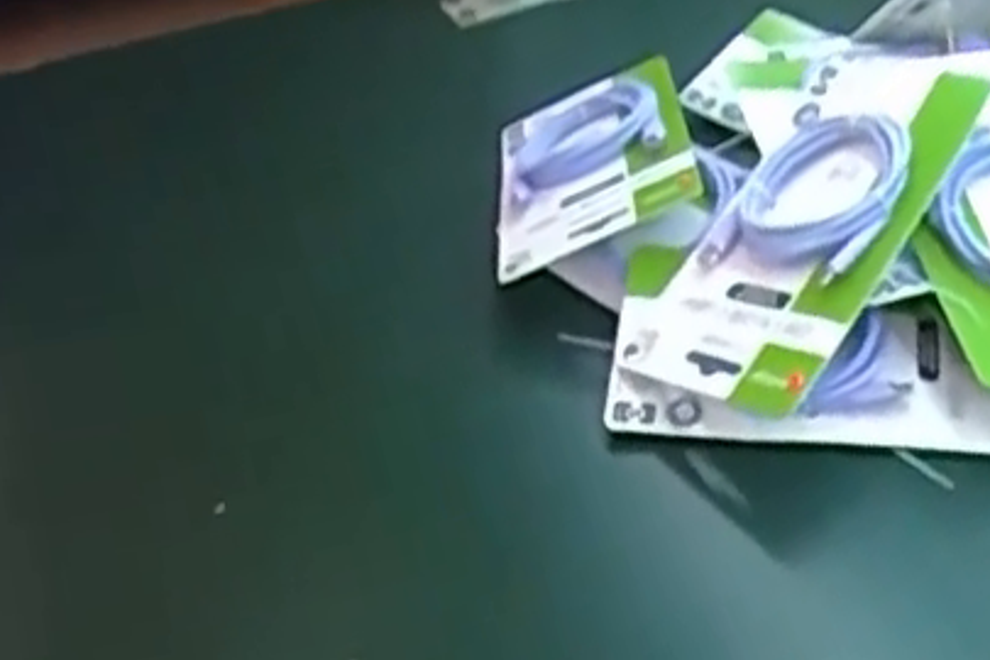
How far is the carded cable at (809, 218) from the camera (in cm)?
60.7
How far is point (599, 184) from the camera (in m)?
0.705
